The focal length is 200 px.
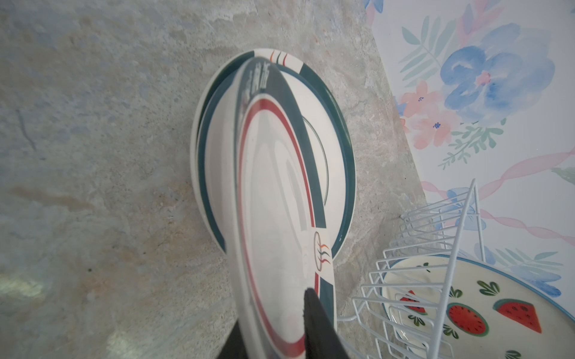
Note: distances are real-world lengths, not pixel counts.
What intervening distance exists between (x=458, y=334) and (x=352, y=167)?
0.25 metres

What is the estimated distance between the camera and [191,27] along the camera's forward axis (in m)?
0.16

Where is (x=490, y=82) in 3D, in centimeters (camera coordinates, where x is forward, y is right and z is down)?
(35.8, 37.0, -17.1)

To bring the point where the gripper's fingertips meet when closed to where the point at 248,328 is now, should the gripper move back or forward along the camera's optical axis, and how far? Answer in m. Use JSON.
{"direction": "back", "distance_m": 0.027}

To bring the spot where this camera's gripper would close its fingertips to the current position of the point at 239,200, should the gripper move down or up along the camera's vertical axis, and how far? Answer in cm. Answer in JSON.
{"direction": "up", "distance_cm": 4.5}

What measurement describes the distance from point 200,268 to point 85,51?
0.469 feet

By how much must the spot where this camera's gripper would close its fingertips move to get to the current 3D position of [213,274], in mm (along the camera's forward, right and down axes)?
(60, -52, 14)

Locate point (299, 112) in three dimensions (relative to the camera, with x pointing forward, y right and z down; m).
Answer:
(0.200, 0.017, -0.067)

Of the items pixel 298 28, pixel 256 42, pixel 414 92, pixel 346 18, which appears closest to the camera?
pixel 256 42

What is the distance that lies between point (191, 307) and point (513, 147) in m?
0.59

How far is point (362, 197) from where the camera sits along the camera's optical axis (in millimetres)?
313

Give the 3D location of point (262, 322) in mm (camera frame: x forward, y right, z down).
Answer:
(73, -7, 47)

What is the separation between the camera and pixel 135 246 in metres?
0.12

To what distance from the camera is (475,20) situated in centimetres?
32.5

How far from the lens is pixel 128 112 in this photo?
127 millimetres

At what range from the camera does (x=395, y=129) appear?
0.43 meters

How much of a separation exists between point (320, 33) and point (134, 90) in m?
0.25

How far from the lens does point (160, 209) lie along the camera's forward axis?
13.4 centimetres

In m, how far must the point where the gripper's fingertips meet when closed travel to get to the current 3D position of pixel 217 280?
0.08

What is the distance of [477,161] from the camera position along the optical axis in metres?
0.44

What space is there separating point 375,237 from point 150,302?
1.031 feet

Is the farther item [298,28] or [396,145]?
[396,145]

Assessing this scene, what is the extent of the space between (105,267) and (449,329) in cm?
39.3

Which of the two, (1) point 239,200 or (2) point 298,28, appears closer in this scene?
(1) point 239,200

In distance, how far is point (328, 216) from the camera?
225mm

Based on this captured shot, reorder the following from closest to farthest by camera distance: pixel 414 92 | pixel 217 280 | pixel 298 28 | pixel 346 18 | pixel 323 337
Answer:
pixel 323 337 < pixel 217 280 < pixel 298 28 < pixel 346 18 < pixel 414 92
